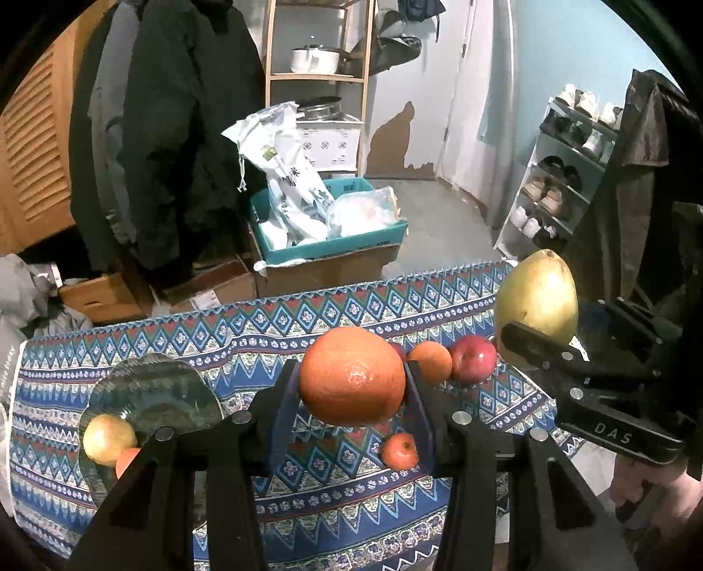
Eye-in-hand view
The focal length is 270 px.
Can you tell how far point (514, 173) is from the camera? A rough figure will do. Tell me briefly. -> I'd estimate 48 inches.
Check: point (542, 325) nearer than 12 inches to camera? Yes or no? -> Yes
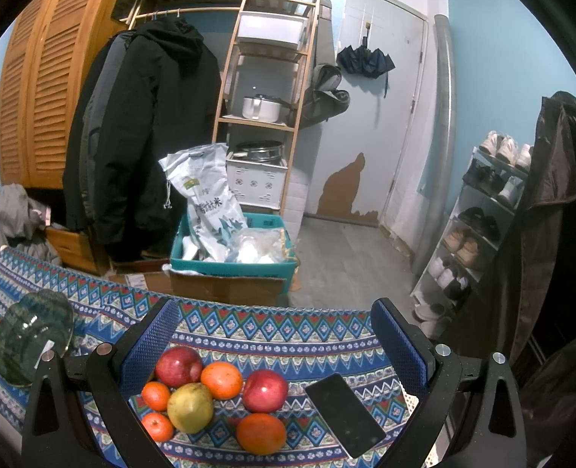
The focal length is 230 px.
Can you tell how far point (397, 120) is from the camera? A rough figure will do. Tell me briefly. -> I'd estimate 59 inches.
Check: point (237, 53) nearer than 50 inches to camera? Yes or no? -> Yes
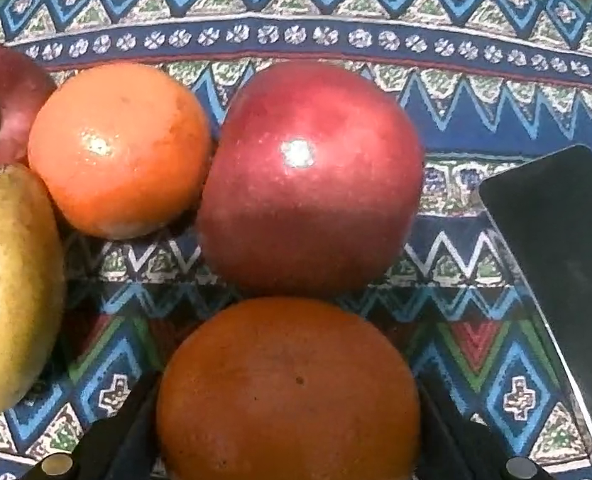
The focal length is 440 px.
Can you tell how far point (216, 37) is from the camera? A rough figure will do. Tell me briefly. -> I'd estimate 8 inches.
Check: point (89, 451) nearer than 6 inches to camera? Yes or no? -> Yes
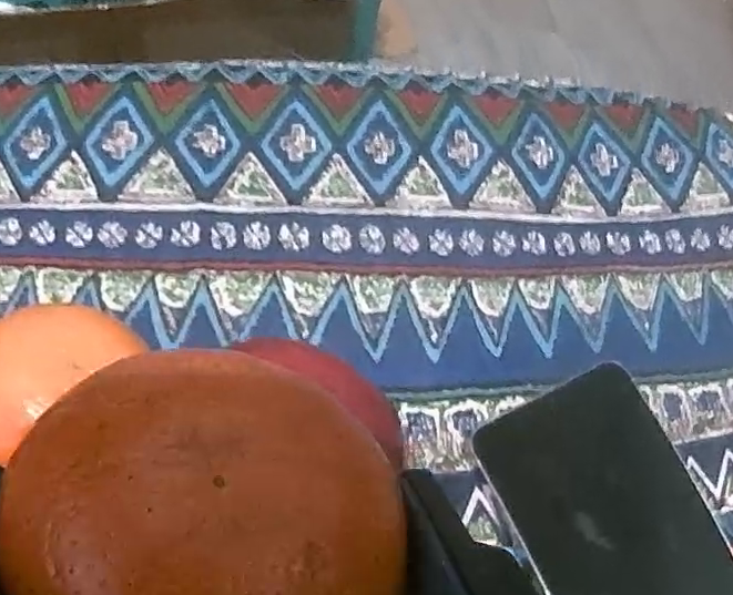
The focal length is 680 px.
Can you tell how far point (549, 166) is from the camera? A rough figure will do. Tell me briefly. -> I'd estimate 12 inches.
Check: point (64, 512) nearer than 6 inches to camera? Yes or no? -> Yes
